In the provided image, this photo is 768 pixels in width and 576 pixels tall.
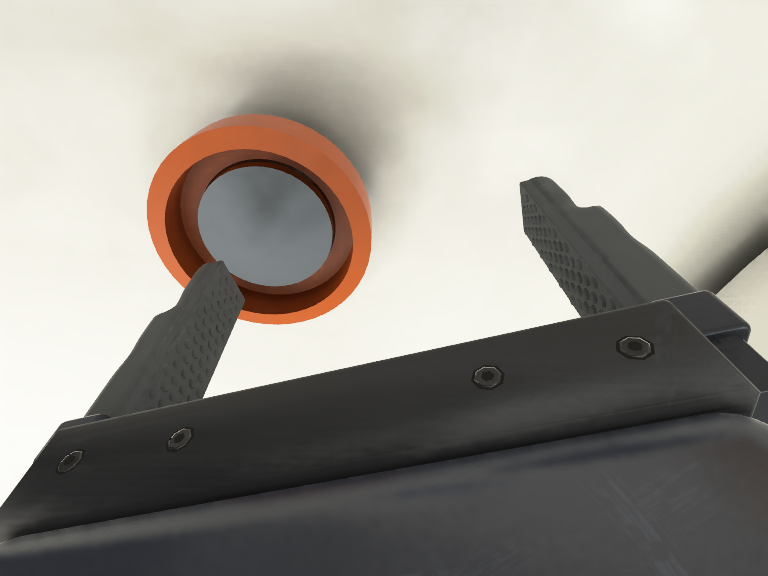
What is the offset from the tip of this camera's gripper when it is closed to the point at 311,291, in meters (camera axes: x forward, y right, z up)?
(0.058, -0.032, -0.018)

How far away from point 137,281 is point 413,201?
7.03 inches

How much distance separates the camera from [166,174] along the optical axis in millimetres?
164

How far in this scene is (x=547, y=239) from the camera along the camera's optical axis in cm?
12.4

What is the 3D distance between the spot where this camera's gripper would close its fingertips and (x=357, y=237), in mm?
27

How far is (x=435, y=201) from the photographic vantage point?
23.3 centimetres

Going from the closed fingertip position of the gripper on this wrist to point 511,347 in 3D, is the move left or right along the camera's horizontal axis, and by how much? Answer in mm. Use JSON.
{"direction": "right", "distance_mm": 25}

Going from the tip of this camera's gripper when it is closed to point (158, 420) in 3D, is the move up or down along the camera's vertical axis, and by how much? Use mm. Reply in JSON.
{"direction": "down", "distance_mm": 39}

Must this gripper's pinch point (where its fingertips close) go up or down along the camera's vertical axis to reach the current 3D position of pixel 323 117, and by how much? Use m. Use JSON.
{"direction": "up", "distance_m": 0.069}

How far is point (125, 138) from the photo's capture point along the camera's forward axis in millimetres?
211

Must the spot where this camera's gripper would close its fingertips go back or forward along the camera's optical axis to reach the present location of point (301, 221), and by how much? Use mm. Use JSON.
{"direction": "forward", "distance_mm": 31}

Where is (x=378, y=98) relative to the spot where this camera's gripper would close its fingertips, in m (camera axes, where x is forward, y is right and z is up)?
(0.047, 0.002, 0.077)

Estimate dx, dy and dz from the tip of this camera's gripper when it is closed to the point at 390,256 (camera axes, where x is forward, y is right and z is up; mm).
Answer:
(98, 9, 3)

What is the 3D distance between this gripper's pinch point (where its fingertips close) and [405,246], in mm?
96

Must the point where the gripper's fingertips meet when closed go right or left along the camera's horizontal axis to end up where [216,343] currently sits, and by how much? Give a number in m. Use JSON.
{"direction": "left", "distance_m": 0.052}

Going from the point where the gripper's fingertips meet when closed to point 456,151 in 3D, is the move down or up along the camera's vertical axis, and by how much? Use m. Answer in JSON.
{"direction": "up", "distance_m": 0.056}

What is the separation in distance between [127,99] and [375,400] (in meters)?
0.214

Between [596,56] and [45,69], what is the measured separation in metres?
0.257

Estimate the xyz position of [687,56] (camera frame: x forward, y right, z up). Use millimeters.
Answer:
(195, 143, 109)

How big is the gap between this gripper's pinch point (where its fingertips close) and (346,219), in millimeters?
44
